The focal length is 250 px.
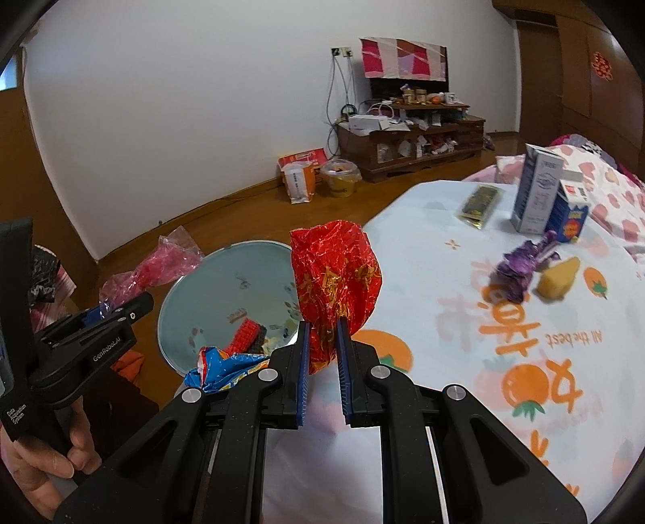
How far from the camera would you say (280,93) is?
1.52 metres

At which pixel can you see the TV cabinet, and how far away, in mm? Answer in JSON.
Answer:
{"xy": [407, 149], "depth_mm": 1698}

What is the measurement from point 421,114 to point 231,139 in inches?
59.33

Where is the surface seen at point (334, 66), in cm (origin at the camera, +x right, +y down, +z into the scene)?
(12.6, -155.6, 150.0)

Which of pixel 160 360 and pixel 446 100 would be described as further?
pixel 446 100

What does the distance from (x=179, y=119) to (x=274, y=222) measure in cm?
106.8

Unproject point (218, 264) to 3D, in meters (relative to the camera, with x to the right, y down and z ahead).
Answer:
(-0.158, 0.000, 0.371)

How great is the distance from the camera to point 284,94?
5.027ft

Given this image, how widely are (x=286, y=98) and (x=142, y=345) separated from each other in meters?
1.86

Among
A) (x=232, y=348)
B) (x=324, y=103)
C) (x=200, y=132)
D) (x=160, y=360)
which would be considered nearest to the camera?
(x=232, y=348)

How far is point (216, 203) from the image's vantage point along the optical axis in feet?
6.03

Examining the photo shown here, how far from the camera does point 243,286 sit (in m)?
0.41

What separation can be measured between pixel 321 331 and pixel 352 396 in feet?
0.16

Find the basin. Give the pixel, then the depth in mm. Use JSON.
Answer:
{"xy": [210, 290], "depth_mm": 379}

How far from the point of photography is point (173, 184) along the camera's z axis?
5.290 feet

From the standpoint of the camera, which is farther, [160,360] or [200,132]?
[200,132]

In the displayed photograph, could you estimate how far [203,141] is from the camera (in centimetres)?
153.0

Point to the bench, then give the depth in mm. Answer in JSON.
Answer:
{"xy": [504, 323], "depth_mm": 193}

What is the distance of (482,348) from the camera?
0.596ft

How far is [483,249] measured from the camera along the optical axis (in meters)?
0.27
